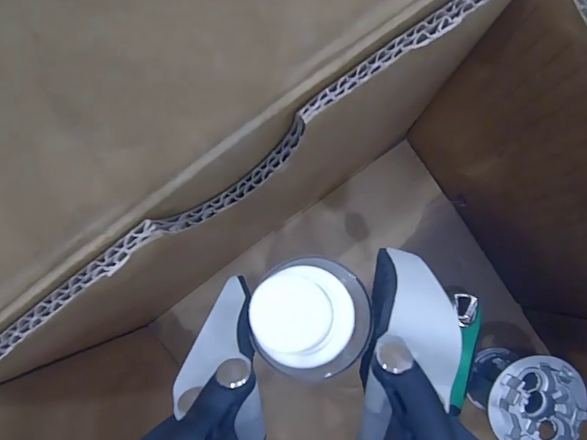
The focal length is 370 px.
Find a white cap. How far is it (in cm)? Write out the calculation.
Position in the image: (301, 311)
Opposite edges: (253, 333), (352, 300)
Size in the image = √((352 − 253)² + (333 − 300)²) = 104 px
True size ≈ 2.7 cm
Depth = focal length × true size / size in the image = 370 × 2.7 / 104 = 9.6 cm
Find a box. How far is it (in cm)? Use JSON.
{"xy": [500, 125], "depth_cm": 16.6}
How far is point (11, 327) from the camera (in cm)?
10.0
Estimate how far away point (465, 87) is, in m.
0.168
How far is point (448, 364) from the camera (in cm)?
8.8
